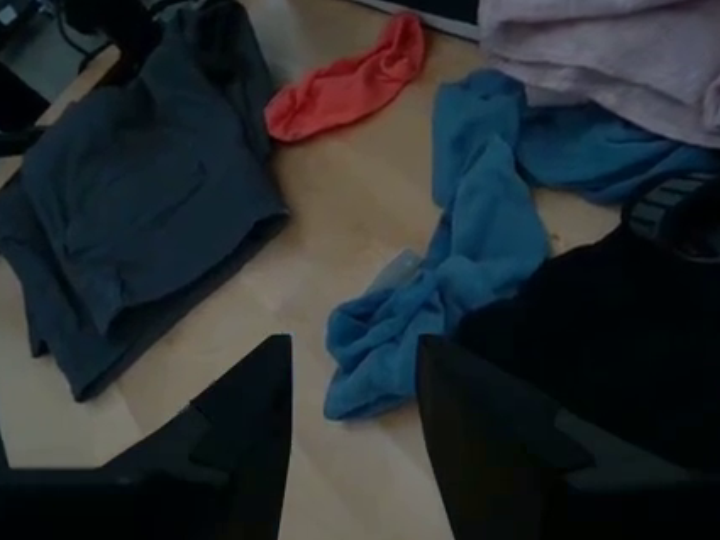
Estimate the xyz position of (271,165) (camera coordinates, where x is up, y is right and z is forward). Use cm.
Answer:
(8.9, -7.5, 45.7)

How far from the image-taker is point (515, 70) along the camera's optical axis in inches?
12.90

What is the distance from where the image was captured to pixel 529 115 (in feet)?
1.125

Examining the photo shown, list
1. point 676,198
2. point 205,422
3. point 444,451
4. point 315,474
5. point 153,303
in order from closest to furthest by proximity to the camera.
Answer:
point 205,422 < point 444,451 < point 676,198 < point 315,474 < point 153,303

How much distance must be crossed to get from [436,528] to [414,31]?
355mm

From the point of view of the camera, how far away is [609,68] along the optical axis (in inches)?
11.34

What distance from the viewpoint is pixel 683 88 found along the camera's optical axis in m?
0.278

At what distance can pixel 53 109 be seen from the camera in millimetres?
709

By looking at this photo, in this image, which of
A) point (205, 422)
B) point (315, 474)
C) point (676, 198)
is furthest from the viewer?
point (315, 474)

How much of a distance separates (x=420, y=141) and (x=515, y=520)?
1.159 ft

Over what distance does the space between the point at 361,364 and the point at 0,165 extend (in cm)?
64.4

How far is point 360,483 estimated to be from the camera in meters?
0.305

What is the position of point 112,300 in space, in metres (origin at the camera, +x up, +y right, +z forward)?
(-0.024, -0.196, 0.416)

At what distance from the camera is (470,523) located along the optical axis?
8.2 cm

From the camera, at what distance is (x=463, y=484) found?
84 mm

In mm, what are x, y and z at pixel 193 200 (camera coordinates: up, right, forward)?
(57, -136, 436)

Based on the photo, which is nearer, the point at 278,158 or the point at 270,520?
the point at 270,520

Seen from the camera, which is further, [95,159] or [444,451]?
[95,159]

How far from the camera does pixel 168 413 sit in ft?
1.257

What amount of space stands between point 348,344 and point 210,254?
0.166 meters

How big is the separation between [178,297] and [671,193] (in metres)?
0.328

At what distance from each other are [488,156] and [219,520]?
30.1cm
